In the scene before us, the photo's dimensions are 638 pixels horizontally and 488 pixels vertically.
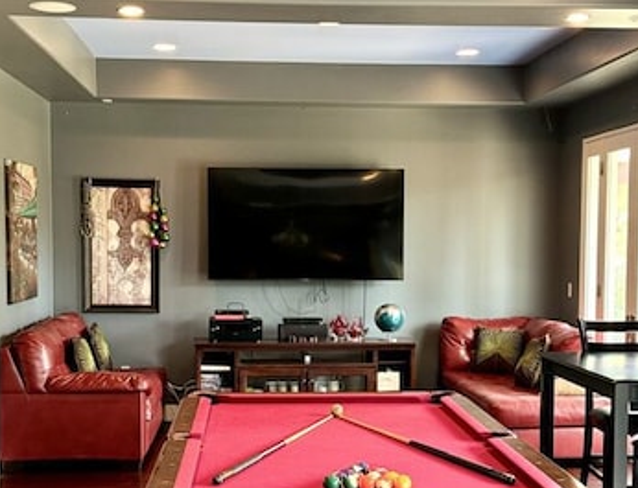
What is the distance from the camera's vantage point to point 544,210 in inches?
338

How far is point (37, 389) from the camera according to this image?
6316 millimetres

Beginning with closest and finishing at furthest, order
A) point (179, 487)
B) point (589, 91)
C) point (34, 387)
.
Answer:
point (179, 487) < point (34, 387) < point (589, 91)

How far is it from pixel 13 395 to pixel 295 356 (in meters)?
2.53

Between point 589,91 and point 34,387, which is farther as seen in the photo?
point 589,91

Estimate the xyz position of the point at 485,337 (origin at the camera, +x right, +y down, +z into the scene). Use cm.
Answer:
(140, 79, 801)

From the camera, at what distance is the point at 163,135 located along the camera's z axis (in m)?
8.28

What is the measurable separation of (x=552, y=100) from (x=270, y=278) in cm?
275

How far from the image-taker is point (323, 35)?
6.68 meters

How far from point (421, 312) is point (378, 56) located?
232cm

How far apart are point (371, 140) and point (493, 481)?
18.8ft

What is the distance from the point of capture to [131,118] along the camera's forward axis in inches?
325

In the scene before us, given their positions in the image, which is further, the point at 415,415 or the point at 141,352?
the point at 141,352

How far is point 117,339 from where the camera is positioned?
324 inches

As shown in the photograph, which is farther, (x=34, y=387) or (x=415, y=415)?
(x=34, y=387)

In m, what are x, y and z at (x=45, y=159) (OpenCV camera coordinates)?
(-2.26, -0.69, 8.00)

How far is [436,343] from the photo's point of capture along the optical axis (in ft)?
27.9

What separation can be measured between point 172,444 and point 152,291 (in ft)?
16.3

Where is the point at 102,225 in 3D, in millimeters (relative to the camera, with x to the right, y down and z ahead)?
(-1838, -152, 8189)

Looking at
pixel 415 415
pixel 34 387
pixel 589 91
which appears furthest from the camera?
pixel 589 91

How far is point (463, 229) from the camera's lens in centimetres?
855

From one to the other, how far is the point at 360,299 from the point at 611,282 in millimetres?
2156

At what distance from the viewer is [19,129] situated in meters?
7.12
